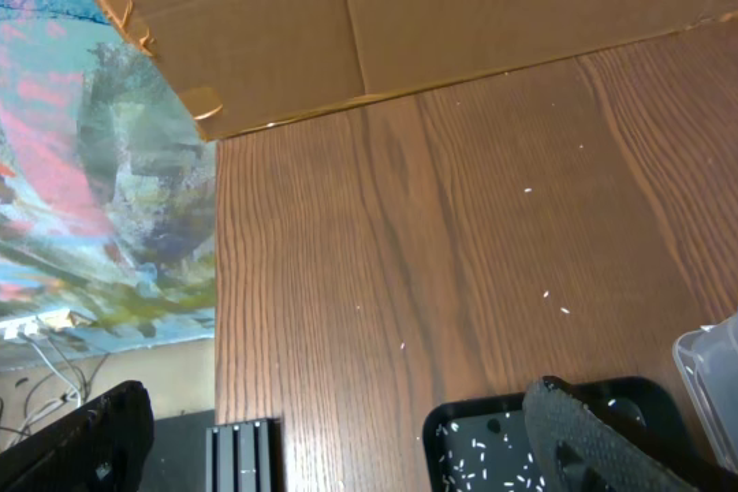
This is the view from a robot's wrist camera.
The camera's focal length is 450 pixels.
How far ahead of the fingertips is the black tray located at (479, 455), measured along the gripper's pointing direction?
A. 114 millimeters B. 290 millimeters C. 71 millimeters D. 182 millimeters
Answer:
D
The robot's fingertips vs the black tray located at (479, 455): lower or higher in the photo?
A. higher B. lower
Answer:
A
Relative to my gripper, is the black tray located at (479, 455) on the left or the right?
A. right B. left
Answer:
A
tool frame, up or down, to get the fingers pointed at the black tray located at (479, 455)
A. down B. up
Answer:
A
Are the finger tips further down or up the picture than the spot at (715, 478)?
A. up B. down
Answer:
A
